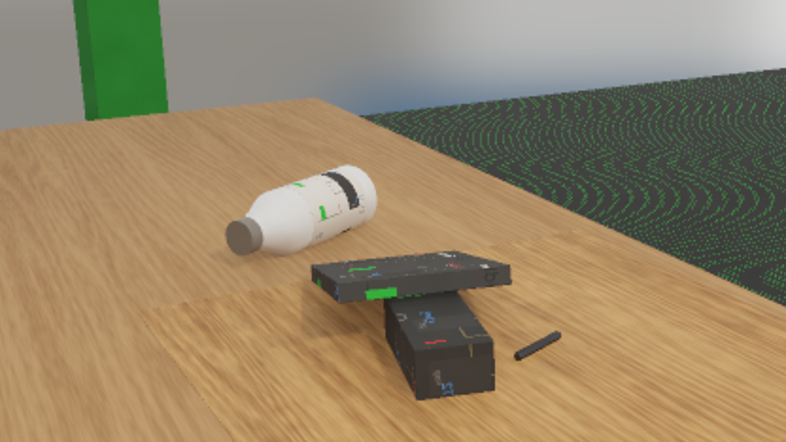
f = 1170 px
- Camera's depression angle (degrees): 16
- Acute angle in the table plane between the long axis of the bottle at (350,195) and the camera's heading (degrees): 36
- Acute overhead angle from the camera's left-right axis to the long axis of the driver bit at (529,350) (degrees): 48
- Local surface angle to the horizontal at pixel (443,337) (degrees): 1
